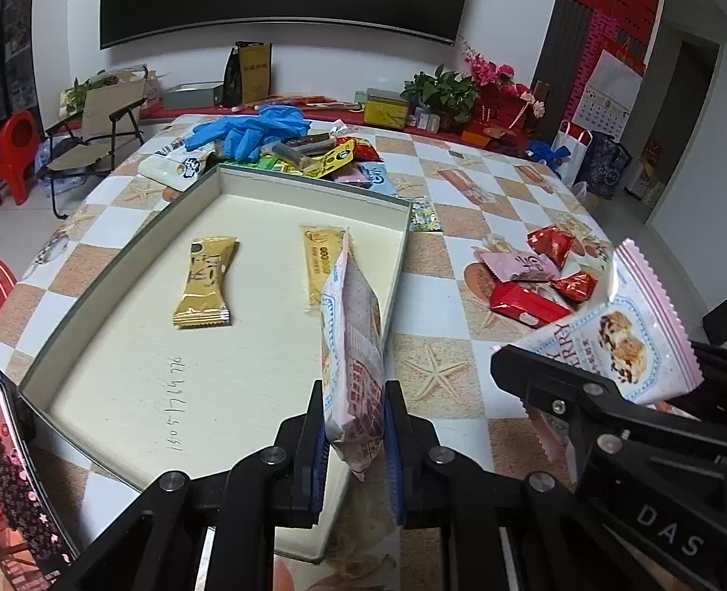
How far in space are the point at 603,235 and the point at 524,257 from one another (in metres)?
0.246

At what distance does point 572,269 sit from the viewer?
340 millimetres

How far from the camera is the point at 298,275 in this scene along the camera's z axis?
257 millimetres

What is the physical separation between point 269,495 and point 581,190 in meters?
1.456

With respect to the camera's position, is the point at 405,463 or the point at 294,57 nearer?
the point at 405,463

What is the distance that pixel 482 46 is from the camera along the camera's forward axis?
44.50 inches

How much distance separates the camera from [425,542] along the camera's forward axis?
141 millimetres

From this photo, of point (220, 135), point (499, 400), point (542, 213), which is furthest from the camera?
point (542, 213)

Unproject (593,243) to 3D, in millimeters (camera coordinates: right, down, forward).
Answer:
(330, -78, 394)

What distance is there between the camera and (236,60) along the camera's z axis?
106.8cm

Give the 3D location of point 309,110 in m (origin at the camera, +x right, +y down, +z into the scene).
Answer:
(-0.226, -0.798, 1.267)

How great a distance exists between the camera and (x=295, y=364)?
0.667 feet

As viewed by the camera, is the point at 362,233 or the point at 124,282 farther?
the point at 362,233

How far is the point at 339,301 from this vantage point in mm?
93

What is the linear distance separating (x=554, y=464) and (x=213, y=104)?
1.653 metres

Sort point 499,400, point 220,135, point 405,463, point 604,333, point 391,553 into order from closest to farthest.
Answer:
point 405,463 < point 604,333 < point 391,553 < point 499,400 < point 220,135

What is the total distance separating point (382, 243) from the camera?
30.2 cm

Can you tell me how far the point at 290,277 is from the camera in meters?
0.254

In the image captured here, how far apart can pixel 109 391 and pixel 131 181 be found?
28.7cm

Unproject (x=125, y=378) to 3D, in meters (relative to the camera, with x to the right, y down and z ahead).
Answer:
(-0.155, 0.053, 0.172)

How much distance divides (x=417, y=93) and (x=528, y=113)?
0.532 metres

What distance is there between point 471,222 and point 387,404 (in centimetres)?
30.3
